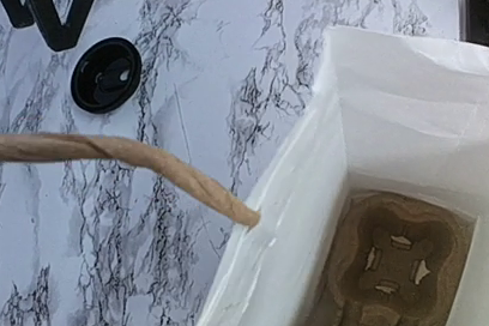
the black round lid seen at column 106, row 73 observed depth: 44.4 centimetres.
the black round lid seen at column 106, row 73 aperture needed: 8.9 centimetres.
